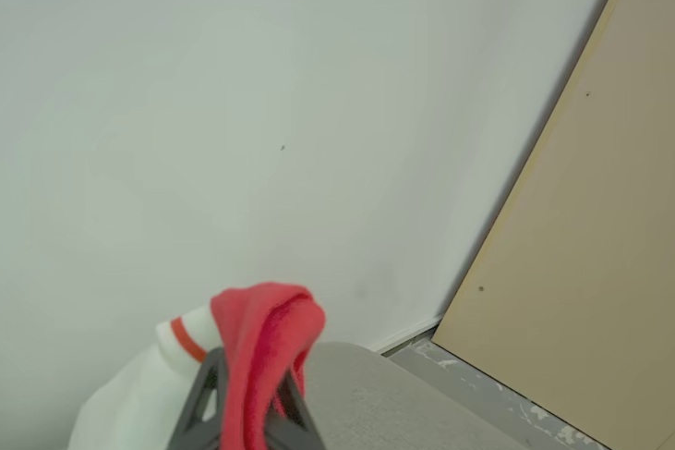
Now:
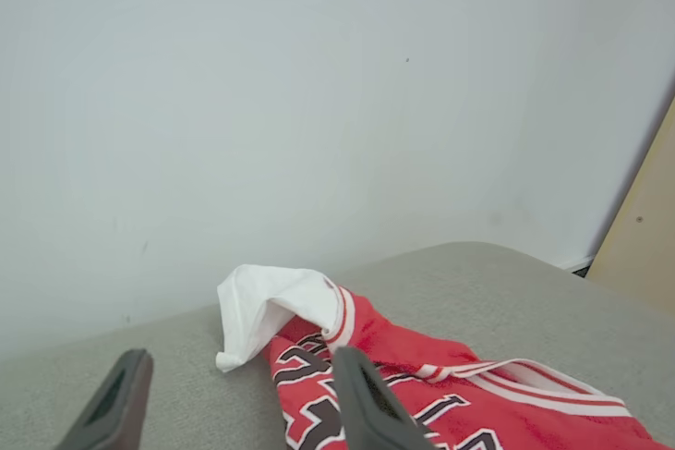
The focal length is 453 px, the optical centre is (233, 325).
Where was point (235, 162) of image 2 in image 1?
[73, 255]
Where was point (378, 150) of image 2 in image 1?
[248, 234]
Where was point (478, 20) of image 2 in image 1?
[355, 104]
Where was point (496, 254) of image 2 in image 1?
[366, 362]
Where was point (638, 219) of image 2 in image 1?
[478, 285]
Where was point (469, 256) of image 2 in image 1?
[340, 366]
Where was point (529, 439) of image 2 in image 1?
out of view
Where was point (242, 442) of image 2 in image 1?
out of view
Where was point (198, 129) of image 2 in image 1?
[16, 219]
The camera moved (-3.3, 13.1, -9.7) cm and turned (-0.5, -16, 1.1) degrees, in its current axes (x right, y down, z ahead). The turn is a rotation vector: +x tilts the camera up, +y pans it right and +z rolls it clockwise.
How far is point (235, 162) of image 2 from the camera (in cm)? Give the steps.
Match in image 1: (73, 255)
Lens distortion: small
Without the rotation = (73, 255) rotated by (0.5, 16, -1.1) degrees = (204, 257)
Disparity in y = 257 - 162 = 95 px
Pixels from centre = 257 - 325 = -68 px
Depth = (focal length × move down - pixels from centre × move ahead) / disparity = (453 × 13.1 - (-68) × (-9.7)) / 95 = (5934.3 - 659.6) / 95 = 5274.7 / 95 = 55.5 cm
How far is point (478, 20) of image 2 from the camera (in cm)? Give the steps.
Match in image 1: (355, 104)
Lens distortion: too large to triangulate
Depth by eye ≈ 63.3 cm
